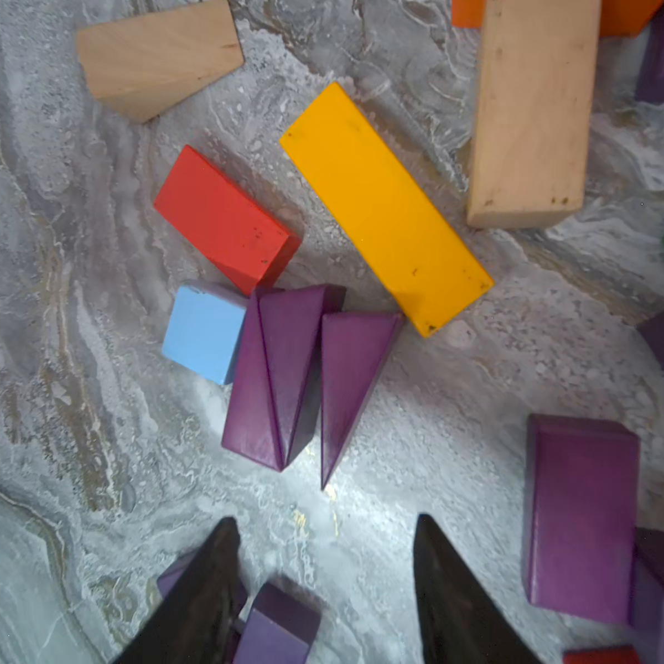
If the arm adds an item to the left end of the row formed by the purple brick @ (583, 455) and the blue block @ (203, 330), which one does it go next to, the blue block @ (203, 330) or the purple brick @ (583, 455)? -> the blue block
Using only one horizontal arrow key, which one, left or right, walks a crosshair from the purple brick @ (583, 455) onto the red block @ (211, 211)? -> left
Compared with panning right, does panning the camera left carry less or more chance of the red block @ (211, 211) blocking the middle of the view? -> more
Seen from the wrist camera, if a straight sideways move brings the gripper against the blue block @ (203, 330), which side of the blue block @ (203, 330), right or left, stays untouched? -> left
